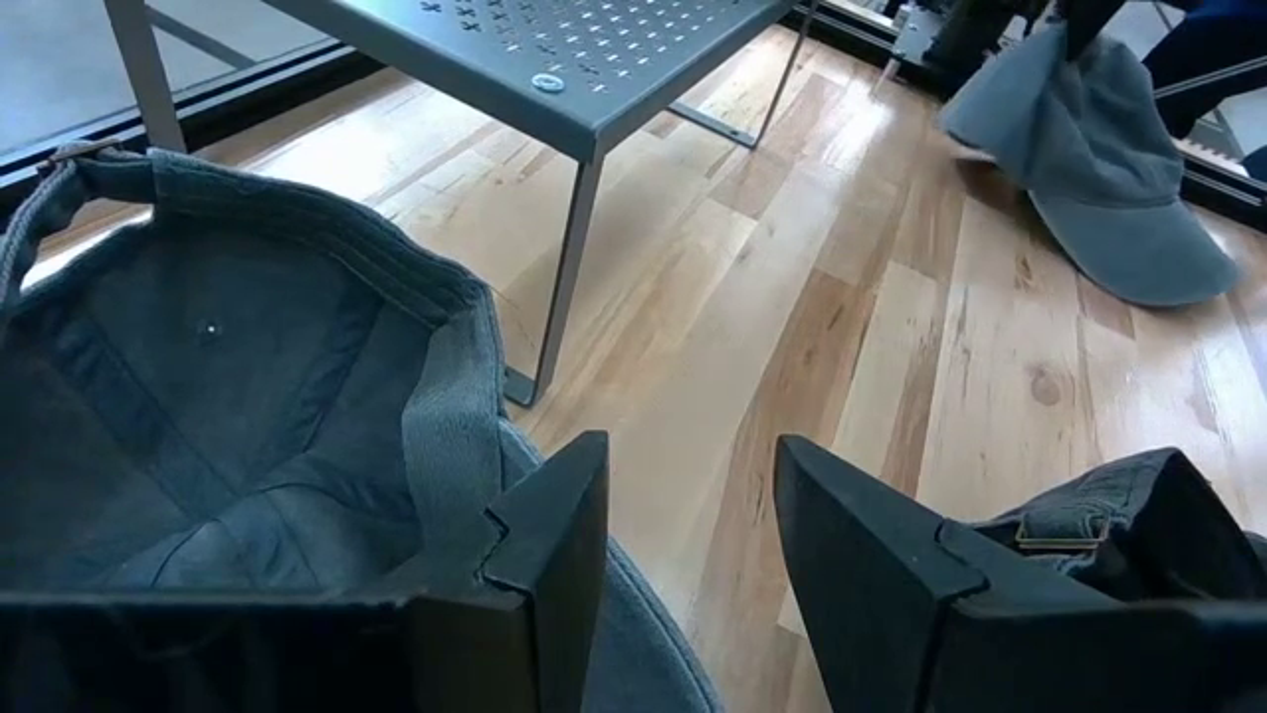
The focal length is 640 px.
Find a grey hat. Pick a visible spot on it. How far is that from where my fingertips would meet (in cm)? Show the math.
Where the fingertips would meet: at (697, 473), depth ≈ 11.0 cm
Grey hat: at (1058, 115), depth ≈ 49.9 cm
Ahead = object depth − fingertip depth = 49.9 − 11.0 = 38.9 cm
Right of the fingertips ≈ 32.1 cm
Down from the fingertips ≈ -21.2 cm
Straight-line distance = √(ahead² + right² + down²) = √(38.9² + 32.1² + (-21.2)²) = 54.7 cm
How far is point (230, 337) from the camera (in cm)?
21.3
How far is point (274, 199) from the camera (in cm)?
18.9
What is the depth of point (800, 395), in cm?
33.7
